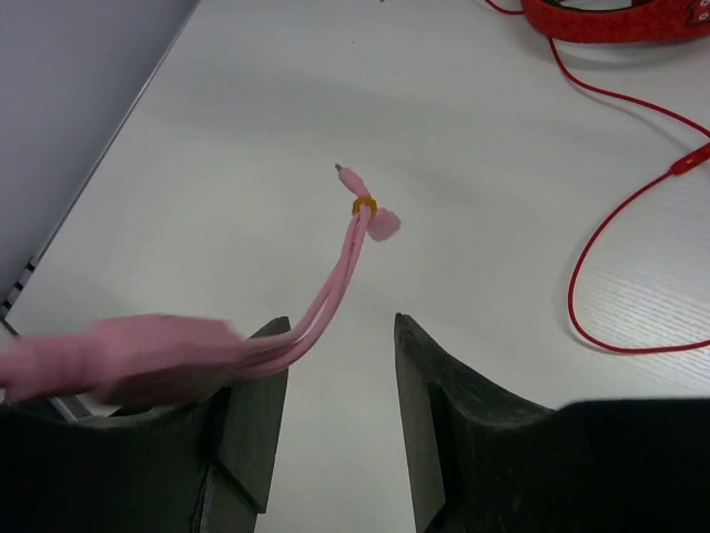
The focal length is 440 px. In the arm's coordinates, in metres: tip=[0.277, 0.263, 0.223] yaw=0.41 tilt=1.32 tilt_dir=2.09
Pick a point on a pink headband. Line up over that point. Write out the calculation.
Pink headband: at (144, 360)
Spot straight below the gripper: (461, 399)
Error right in the picture ≈ -0.015 m
Error up in the picture ≈ -0.024 m (measured in the arm's xy plane; from this camera angle, the point appears above the landing spot)
Picture right, in the arm's axes = (cos(yaw), sin(yaw)) = (cos(0.41), sin(0.41)) = (0.917, 0.399)
Picture up, in the arm's axes = (-sin(yaw), cos(yaw)) = (-0.399, 0.917)
Move = error right × picture right + error up × picture up = -0.015 × (0.917, 0.399) + (-0.024) × (-0.399, 0.917) = (-0.004, -0.028) m
Goal = tip + move = (0.277, 0.263) + (-0.004, -0.028) = (0.273, 0.235) m
Length of the move = √((-0.004)² + (-0.028)²) = 0.028 m
Lined up before the move (within 0.02 m)? 0.028 ≥ 0.02, so no
